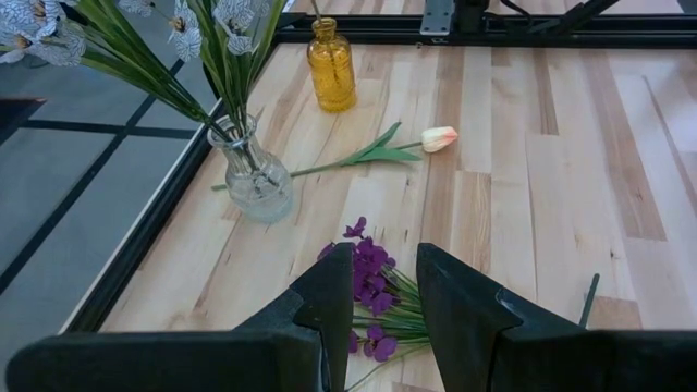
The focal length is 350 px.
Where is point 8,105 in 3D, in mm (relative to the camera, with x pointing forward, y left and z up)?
(2407, 2365, 655)

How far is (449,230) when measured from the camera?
409mm

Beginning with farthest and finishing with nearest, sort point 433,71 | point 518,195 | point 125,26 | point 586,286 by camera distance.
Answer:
point 433,71 → point 518,195 → point 586,286 → point 125,26

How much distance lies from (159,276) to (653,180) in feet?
1.968

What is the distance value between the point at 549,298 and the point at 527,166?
0.179 metres

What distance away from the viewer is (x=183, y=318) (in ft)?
1.245

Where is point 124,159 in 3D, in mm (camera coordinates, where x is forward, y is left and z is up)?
(1921, 1247, 224)

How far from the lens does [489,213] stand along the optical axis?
416 millimetres

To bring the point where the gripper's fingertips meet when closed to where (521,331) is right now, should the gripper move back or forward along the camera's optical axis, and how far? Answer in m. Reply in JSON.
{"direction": "back", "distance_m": 0.053}

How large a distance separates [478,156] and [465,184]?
0.174 ft

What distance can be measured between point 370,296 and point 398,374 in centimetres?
7.4

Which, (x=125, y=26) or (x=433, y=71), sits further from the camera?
(x=433, y=71)

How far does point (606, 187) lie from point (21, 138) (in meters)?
2.946

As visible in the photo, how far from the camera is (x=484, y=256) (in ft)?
1.261

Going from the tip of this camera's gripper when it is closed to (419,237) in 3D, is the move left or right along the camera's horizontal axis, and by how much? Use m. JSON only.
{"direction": "right", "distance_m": 0.068}

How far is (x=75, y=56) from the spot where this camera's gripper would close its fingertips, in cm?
23.6

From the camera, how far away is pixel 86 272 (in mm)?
1507

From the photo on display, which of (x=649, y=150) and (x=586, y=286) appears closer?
(x=586, y=286)

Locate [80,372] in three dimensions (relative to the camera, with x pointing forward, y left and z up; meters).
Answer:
(0.037, 0.029, -0.018)

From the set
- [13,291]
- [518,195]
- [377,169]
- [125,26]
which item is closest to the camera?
[125,26]

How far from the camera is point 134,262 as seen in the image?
0.422 m

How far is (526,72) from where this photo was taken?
1.855 feet

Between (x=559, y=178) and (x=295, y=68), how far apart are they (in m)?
0.471

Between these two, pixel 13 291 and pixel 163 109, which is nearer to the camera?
pixel 13 291

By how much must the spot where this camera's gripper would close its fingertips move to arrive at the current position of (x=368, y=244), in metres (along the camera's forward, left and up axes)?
(0.238, -0.006, -0.024)

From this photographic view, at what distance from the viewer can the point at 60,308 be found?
4.648ft

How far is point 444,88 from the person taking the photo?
0.565 m
